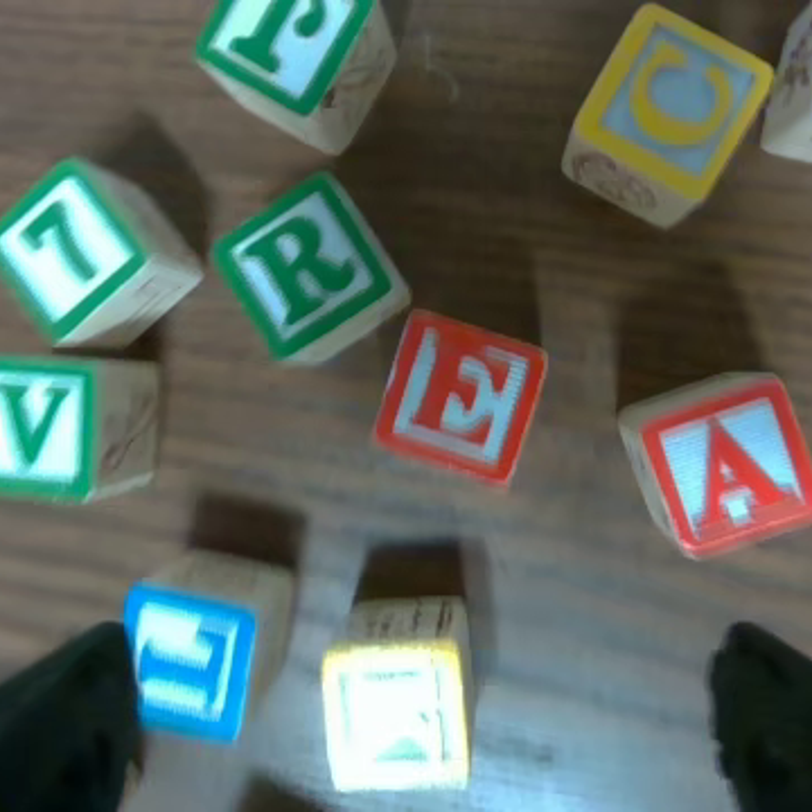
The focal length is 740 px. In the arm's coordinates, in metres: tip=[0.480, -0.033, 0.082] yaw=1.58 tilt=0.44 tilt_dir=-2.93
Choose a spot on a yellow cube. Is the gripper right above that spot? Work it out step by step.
Yellow cube: at (680, 89)
Where the gripper would land: (446, 535)
Error right in the picture ≈ 0.047 m
Error up in the picture ≈ 0.096 m
Picture right, in the arm's axes = (cos(yaw), sin(yaw)) = (cos(1.58), sin(1.58)) = (-0.009, 1.000)
Picture up, in the arm's axes = (-sin(yaw), cos(yaw)) = (-1.000, -0.009)
Move = error right × picture right + error up × picture up = 0.047 × (-0.009, 1.000) + 0.096 × (-1.000, -0.009) = (-0.096, 0.046) m
Goal = tip + move = (0.480, -0.033) + (-0.096, 0.046) = (0.384, 0.013) m
Distance to move = √((-0.096)² + 0.046²) = 0.106 m
Lined up (within 0.02 m)? 0.106 ≥ 0.02, so no
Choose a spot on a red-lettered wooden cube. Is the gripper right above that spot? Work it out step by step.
Red-lettered wooden cube: at (465, 384)
Where the gripper would land: (446, 535)
Error right in the picture ≈ 0.005 m
Error up in the picture ≈ 0.037 m
Picture right, in the arm's axes = (cos(yaw), sin(yaw)) = (cos(1.58), sin(1.58)) = (-0.009, 1.000)
Picture up, in the arm's axes = (-sin(yaw), cos(yaw)) = (-1.000, -0.009)
Move = error right × picture right + error up × picture up = 0.005 × (-0.009, 1.000) + 0.037 × (-1.000, -0.009) = (-0.037, 0.005) m
Goal = tip + move = (0.480, -0.033) + (-0.037, 0.005) = (0.443, -0.028) m
Distance to move = √((-0.037)² + 0.005²) = 0.037 m
Lined up (within 0.02 m)? 0.037 ≥ 0.02, so no
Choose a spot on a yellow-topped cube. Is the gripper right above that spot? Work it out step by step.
Yellow-topped cube: at (395, 666)
Where the gripper would land: (446, 535)
Error right in the picture ≈ -0.009 m
Error up in the picture ≈ -0.022 m
Picture right, in the arm's axes = (cos(yaw), sin(yaw)) = (cos(1.58), sin(1.58)) = (-0.009, 1.000)
Picture up, in the arm's axes = (-sin(yaw), cos(yaw)) = (-1.000, -0.009)
Move = error right × picture right + error up × picture up = -0.009 × (-0.009, 1.000) + (-0.022) × (-1.000, -0.009) = (0.022, -0.009) m
Goal = tip + move = (0.480, -0.033) + (0.022, -0.009) = (0.502, -0.042) m
Distance to move = √(0.022² + (-0.009)²) = 0.024 m
Lined up (within 0.02 m)? 0.024 ≥ 0.02, so no
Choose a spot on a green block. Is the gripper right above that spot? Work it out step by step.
Green block: at (305, 262)
Where the gripper would land: (446, 535)
Error right in the picture ≈ -0.028 m
Error up in the picture ≈ 0.062 m
Picture right, in the arm's axes = (cos(yaw), sin(yaw)) = (cos(1.58), sin(1.58)) = (-0.009, 1.000)
Picture up, in the arm's axes = (-sin(yaw), cos(yaw)) = (-1.000, -0.009)
Move = error right × picture right + error up × picture up = -0.028 × (-0.009, 1.000) + 0.062 × (-1.000, -0.009) = (-0.062, -0.029) m
Goal = tip + move = (0.480, -0.033) + (-0.062, -0.029) = (0.418, -0.062) m
Distance to move = √((-0.062)² + (-0.029)²) = 0.068 m
Lined up (within 0.02 m)? 0.068 ≥ 0.02, so no
